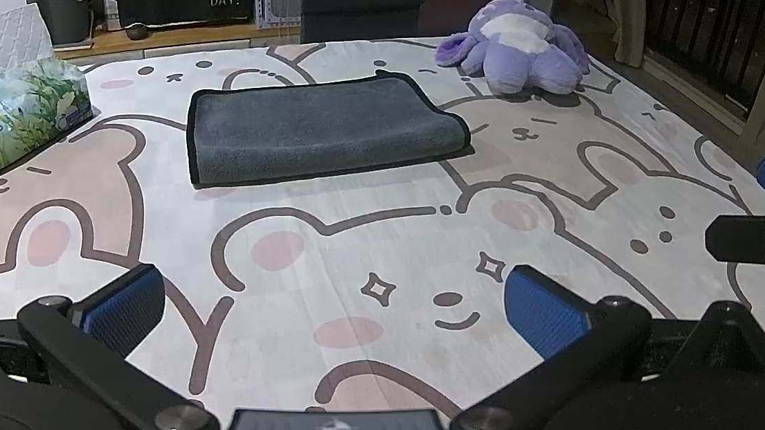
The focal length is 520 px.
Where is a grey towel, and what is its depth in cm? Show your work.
Location: (322, 129)
Endpoints: (187, 142), (451, 113)
Size in the image = sqrt((451 - 187)^2 + (142 - 113)^2) = 266 px
True size: about 29.9 cm
Depth = focal length * true size / size in the image = 520 * 29.9 / 266 = 58.5 cm
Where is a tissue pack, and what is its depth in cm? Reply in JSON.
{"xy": [18, 108], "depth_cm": 49.1}
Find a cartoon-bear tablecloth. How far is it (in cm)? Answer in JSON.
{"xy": [336, 239], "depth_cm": 44.2}
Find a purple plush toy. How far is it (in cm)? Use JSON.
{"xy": [520, 49], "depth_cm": 67.9}
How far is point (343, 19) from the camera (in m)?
1.440
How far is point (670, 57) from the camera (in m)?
2.636
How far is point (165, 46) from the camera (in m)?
2.142
